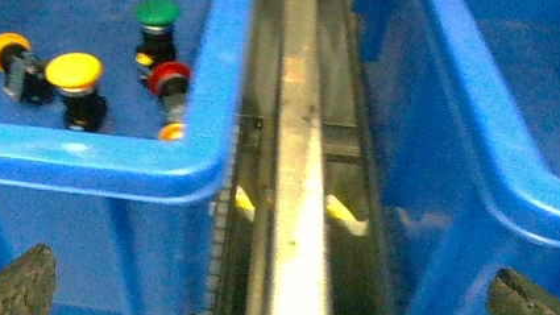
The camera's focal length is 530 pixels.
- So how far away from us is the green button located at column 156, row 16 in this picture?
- 19.4 inches
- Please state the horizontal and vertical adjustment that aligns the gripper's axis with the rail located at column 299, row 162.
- 1.9 inches to the right / 5.0 inches down
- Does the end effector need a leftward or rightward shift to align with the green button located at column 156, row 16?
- left
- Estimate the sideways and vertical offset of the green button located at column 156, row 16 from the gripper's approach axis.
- 2.7 inches to the left / 2.5 inches down
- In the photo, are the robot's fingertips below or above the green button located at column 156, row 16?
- below
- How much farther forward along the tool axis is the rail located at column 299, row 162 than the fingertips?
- 10.0 inches
